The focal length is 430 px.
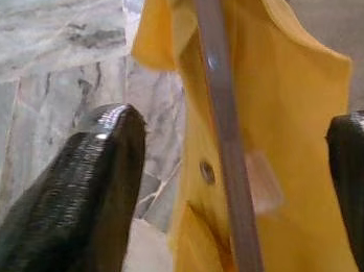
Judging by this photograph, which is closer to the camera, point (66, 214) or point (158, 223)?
point (66, 214)

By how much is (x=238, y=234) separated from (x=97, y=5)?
125.4 cm

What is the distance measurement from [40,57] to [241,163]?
118.1 cm

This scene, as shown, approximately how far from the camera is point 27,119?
1.090 m

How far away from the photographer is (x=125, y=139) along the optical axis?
84 mm

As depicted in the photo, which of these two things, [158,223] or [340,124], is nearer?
[340,124]

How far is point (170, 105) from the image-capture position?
3.460 ft

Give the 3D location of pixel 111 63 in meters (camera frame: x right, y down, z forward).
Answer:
(-0.192, -0.199, 1.146)

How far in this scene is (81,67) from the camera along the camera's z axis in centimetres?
115.4

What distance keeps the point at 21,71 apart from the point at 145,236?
60.1cm

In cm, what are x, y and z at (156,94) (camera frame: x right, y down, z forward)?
(-6.5, -10.7, 107.7)

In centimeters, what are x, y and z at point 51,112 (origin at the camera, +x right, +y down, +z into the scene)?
(-33.4, -6.0, 109.2)

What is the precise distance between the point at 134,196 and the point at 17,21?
4.385 feet

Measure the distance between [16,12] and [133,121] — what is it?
1.359 m

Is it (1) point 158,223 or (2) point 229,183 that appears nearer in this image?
(2) point 229,183

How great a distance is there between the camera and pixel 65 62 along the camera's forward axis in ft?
3.839

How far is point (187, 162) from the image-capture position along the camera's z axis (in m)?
0.147

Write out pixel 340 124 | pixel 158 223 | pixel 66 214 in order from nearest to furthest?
1. pixel 66 214
2. pixel 340 124
3. pixel 158 223

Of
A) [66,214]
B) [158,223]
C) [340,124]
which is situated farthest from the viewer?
[158,223]

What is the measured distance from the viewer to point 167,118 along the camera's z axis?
1.037 metres

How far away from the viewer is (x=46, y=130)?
1.066 m

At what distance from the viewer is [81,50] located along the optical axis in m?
1.185

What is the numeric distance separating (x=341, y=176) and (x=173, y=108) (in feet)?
3.145
